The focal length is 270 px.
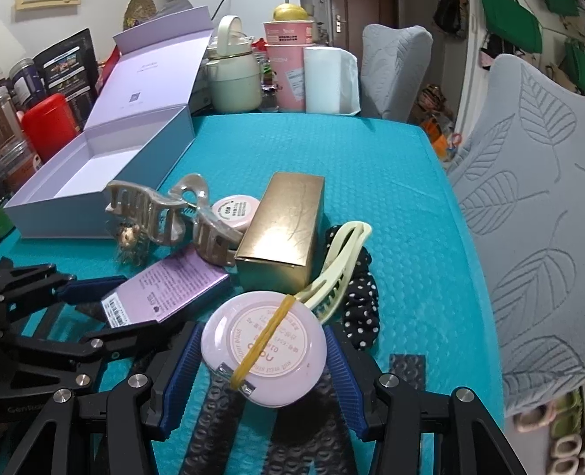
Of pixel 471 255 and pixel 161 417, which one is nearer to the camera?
pixel 161 417

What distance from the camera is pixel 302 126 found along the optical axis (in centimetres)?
37.3

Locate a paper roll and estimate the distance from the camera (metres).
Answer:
[327, 82], 0.383 metres

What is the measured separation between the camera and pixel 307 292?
16.2 centimetres

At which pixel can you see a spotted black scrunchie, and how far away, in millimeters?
[362, 298], 153 millimeters

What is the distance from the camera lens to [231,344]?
10.7 cm

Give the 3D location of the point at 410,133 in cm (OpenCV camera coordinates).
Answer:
(17.9, -15.6, 35.7)

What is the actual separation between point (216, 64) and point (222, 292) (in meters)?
0.400

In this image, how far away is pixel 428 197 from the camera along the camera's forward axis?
255mm

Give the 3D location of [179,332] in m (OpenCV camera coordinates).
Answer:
(-0.074, 0.062, 0.160)

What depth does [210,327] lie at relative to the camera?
113mm

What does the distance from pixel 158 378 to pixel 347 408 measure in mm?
63

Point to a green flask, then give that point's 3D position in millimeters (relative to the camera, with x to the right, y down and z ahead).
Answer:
(234, 82), at (-93, -271, 410)

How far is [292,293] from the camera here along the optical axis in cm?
17.3

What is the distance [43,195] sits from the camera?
279 millimetres

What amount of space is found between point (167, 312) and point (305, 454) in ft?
0.394

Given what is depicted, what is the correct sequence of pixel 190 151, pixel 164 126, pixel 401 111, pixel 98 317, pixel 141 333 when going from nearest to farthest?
1. pixel 141 333
2. pixel 98 317
3. pixel 164 126
4. pixel 190 151
5. pixel 401 111

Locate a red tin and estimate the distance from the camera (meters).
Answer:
(49, 124), 0.294 meters

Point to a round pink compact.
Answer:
(265, 347)

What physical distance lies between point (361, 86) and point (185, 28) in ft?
1.724

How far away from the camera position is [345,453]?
0.108 m

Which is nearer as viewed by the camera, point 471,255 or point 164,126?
point 471,255
